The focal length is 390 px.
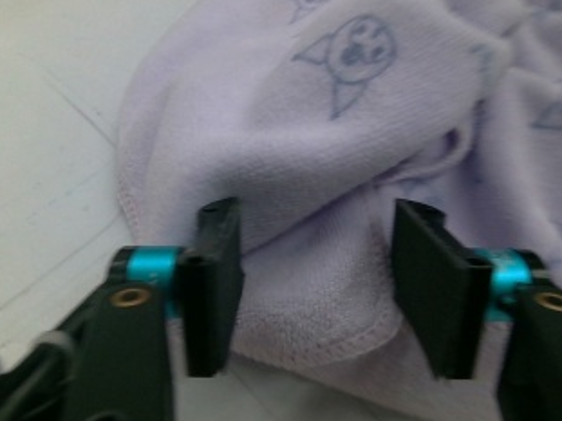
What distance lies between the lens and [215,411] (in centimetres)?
10.8

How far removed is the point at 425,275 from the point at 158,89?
133mm

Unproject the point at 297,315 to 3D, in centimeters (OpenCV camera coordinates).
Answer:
(0.4, 2.6, 9.6)

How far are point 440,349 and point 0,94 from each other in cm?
20.3

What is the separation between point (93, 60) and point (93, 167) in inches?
2.77

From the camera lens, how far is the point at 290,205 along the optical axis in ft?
0.347

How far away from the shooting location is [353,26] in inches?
4.93

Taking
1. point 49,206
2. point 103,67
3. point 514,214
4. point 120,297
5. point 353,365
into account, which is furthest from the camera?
point 103,67

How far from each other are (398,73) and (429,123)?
2.0 cm

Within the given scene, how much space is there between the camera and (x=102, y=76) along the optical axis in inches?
7.28

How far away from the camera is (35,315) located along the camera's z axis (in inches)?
4.75

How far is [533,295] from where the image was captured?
7.0 cm

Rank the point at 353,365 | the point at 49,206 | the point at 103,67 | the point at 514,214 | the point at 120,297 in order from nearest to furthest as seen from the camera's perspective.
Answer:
1. the point at 120,297
2. the point at 353,365
3. the point at 514,214
4. the point at 49,206
5. the point at 103,67

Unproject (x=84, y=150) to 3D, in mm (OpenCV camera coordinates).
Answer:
(-80, -24, 159)

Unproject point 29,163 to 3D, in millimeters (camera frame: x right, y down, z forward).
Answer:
(-100, -19, 155)

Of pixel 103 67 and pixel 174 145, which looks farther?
pixel 103 67

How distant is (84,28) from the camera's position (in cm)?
20.7

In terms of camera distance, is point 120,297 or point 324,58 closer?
point 120,297

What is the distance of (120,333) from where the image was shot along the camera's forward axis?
0.199ft

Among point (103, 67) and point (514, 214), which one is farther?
point (103, 67)

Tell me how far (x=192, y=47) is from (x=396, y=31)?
0.305 feet

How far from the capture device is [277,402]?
109 millimetres

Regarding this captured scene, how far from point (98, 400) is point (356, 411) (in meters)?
0.061
